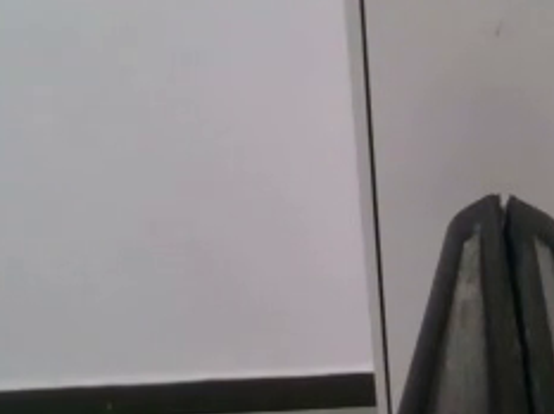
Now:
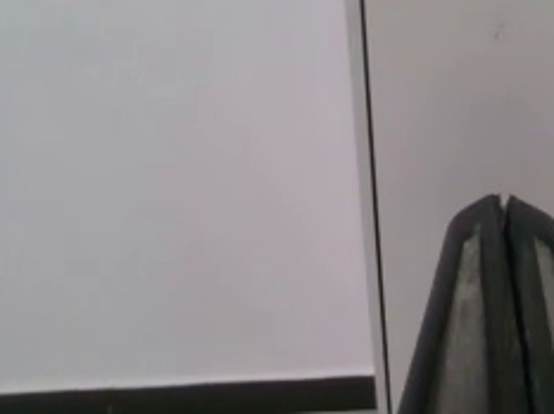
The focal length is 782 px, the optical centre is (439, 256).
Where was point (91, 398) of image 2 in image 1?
[90, 395]
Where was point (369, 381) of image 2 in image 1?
[369, 378]
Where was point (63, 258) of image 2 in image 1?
[61, 255]
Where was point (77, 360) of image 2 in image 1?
[75, 357]
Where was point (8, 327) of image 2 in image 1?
[6, 324]
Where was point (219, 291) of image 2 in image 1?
[218, 288]
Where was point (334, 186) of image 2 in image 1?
[333, 183]
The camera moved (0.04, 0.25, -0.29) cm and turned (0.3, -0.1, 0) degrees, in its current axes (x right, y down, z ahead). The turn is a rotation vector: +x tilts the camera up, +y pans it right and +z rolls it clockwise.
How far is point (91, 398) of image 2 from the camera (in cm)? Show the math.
Match in image 1: (90, 395)
Lens distortion: small
With the camera's turn undone = (90, 395) rotated by (-0.3, 0.1, 0) degrees = (91, 399)
Disparity in y = 399 - 398 = 1 px, too small to triangulate
Estimated depth: about 112.2 cm
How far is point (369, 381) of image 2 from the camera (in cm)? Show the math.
Match in image 1: (369, 378)
Lens distortion: small
With the camera's turn undone = (369, 378) rotated by (-0.3, 0.1, 0) degrees = (370, 382)
Disparity in x = 370 - 369 = 1 px, too small to triangulate
Estimated depth: about 114.9 cm
